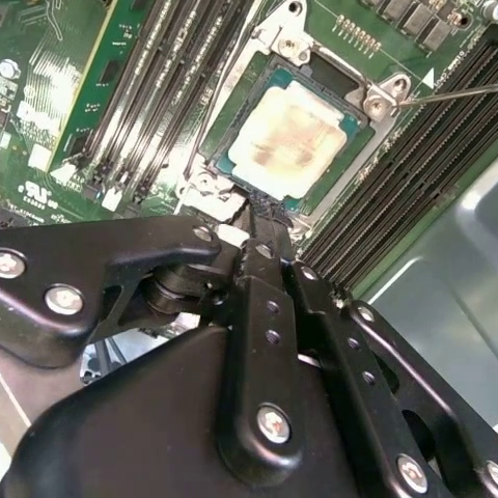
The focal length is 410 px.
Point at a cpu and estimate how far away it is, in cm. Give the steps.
Location: (291, 136)
Edge pixels: (257, 186), (320, 97)
Size in pixels = sqrt((320 - 257)**2 + (186 - 97)**2) = 109 px
Physical size ~ 4.8 cm
Depth = focal length * physical size / size in pixels = 410 * 4.8 / 109 = 18.1 cm
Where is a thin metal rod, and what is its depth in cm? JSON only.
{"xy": [487, 89], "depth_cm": 16.7}
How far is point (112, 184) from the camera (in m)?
0.193
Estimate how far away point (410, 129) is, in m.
0.186
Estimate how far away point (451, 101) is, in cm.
18.1
